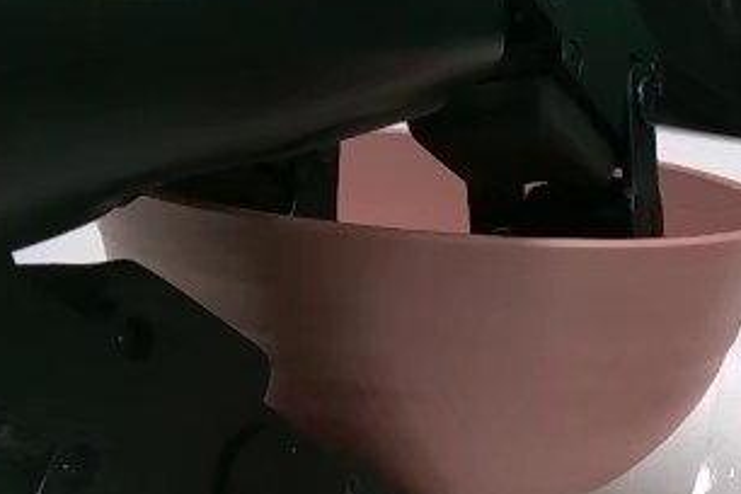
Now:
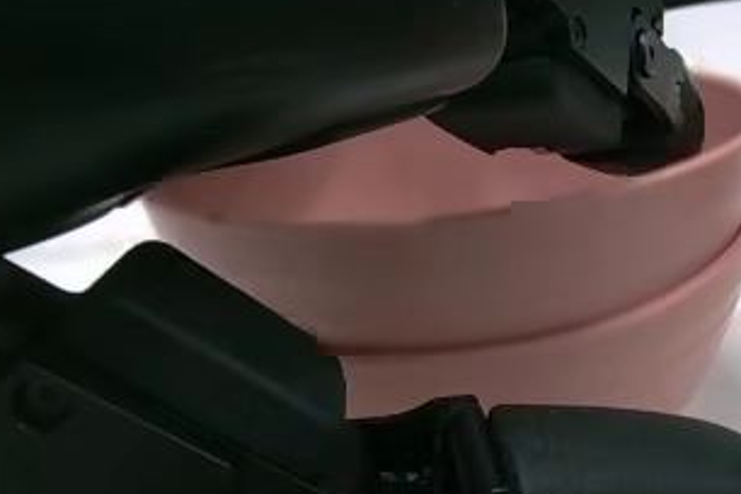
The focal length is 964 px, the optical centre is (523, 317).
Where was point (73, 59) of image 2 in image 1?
on the gripper
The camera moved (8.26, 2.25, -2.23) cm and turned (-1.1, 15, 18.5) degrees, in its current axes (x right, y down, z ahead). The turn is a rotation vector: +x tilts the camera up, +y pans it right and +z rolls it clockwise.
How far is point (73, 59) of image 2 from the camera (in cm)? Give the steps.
Match in image 1: it moves with the camera, so can't triangulate
Depth ≈ 6.0 cm
